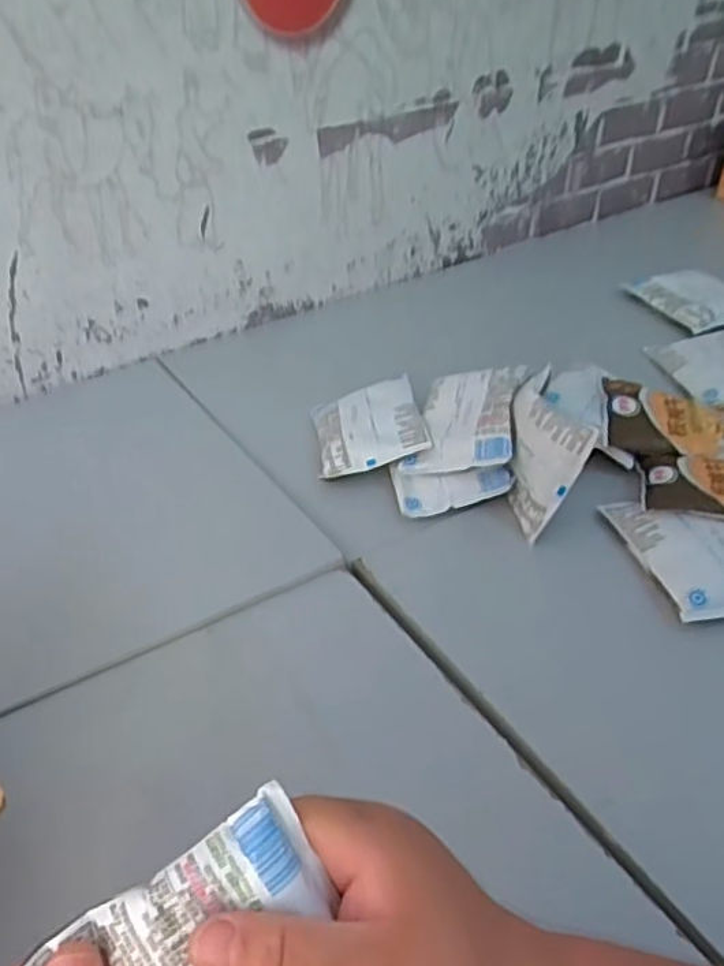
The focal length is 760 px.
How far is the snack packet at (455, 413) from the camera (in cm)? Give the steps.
Opposite edges: (402, 461), (510, 460)
Real span: about 9.0 cm
Span in the image = sqrt((510 - 402)^2 + (461 - 460)^2) = 108 px
Distance = focal length * real span / span in the image = 760 * 9.0 / 108 = 63.3 cm
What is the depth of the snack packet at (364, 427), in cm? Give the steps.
Opposite edges: (318, 454), (422, 417)
Real span: about 9.8 cm
Span in the image = sqrt((422 - 318)^2 + (454 - 417)^2) = 110 px
Distance = focal length * real span / span in the image = 760 * 9.8 / 110 = 67.7 cm
